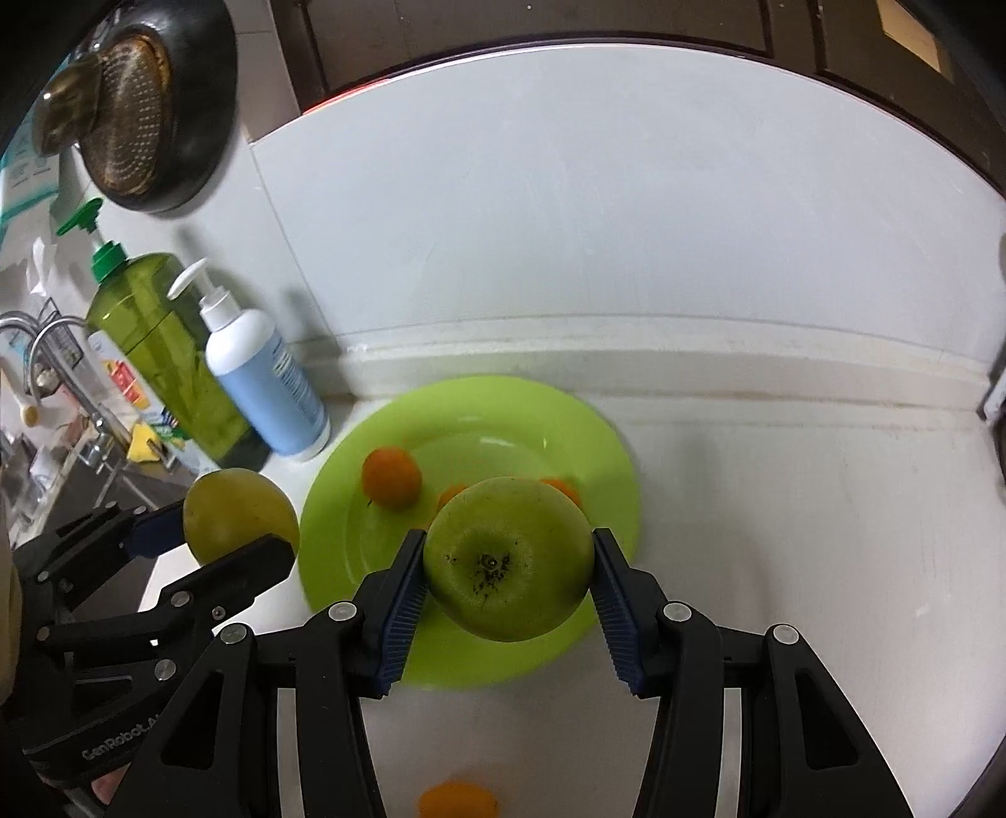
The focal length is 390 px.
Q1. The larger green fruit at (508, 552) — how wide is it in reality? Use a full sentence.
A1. From the image, the width of the larger green fruit at (508, 552) is estimated at 1.8 in.

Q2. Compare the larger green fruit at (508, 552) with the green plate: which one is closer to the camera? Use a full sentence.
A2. Comparing how far the larger green fruit at (508, 552) and the green plate are from the camera, the nearer is the larger green fruit.

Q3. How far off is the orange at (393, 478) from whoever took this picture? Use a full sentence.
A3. In this image, the depth of the orange at (393, 478) is roughly 9.1 in.

